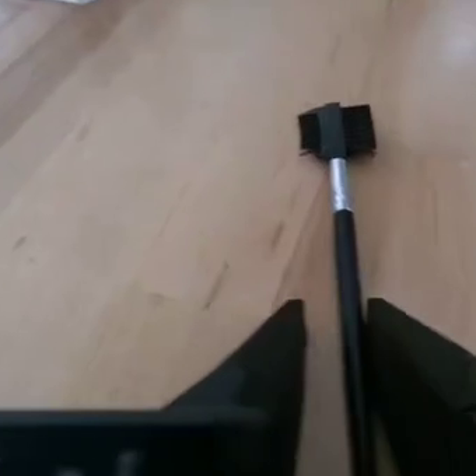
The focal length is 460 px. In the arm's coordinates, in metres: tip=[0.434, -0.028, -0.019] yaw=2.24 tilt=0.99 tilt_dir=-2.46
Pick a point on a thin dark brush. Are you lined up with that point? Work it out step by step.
Thin dark brush: at (339, 228)
Going straight down, the gripper lands at: (339, 324)
Gap right in the picture: about -0.001 m
Gap up in the picture: about 0.012 m
Picture right, in the arm's axes = (cos(yaw), sin(yaw)) = (cos(2.24), sin(2.24)) = (-0.620, 0.784)
Picture up, in the arm's axes = (-sin(yaw), cos(yaw)) = (-0.784, -0.620)
Move = gap right * picture right + gap up * picture up = -0.001 * (-0.620, 0.784) + 0.012 * (-0.784, -0.620) = (-0.009, -0.008) m
Goal = tip + move = (0.434, -0.028) + (-0.009, -0.008) = (0.425, -0.036) m
Length of the move = sqrt((-0.009)^2 + (-0.008)^2) = 0.012 m
Lined up (within 0.02 m)? 0.012 < 0.02, so yes
